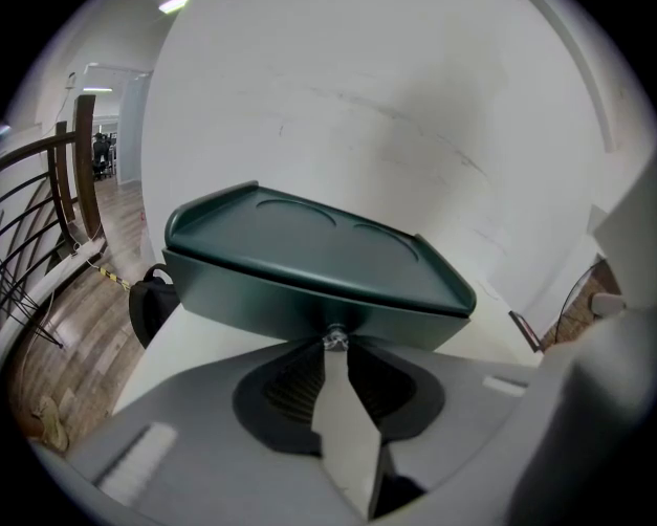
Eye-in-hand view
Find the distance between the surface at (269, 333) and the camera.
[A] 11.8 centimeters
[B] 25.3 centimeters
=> A
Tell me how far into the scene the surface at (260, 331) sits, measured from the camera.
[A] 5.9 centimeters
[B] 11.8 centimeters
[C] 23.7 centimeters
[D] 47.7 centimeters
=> B
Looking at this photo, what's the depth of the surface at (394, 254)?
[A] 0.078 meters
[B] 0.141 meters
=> B
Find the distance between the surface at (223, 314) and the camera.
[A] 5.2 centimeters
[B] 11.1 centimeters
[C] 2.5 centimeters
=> B
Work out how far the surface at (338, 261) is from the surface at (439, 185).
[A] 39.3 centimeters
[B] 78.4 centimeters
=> A
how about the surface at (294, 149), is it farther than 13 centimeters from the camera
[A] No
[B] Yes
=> B
